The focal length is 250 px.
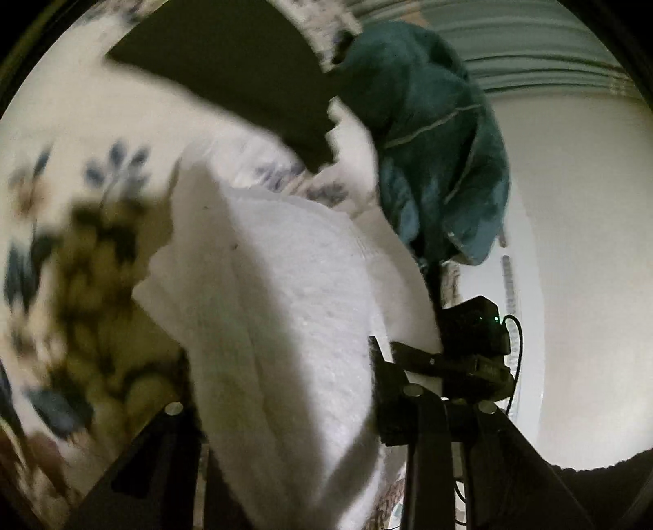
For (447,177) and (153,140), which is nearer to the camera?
(153,140)

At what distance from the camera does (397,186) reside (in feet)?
1.680

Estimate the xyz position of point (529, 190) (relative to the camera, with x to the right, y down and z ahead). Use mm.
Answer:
(975, -426, 862)

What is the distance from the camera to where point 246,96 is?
20.1cm

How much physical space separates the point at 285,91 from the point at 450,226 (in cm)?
55.6

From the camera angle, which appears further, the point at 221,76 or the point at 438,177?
the point at 438,177

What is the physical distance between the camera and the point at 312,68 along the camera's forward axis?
30.2 cm

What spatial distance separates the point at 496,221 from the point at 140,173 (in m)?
0.872

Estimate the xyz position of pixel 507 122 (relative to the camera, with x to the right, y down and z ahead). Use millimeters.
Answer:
(1050, -918, 962)

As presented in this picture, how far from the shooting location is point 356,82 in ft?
1.306

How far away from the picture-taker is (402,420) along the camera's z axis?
0.227 feet

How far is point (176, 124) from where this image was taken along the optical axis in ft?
0.467

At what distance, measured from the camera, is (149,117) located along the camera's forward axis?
4.70 inches

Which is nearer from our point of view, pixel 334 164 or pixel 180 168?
pixel 180 168

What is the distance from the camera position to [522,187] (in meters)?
0.883

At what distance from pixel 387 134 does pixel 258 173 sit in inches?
14.25

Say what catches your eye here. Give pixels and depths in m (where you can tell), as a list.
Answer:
- teal garment [432, 146]: 0.479 m
- dark cloth [227, 70]
- white fluffy cloth [285, 310]
- floral bedsheet [74, 252]

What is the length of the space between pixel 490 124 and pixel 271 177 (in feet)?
2.872
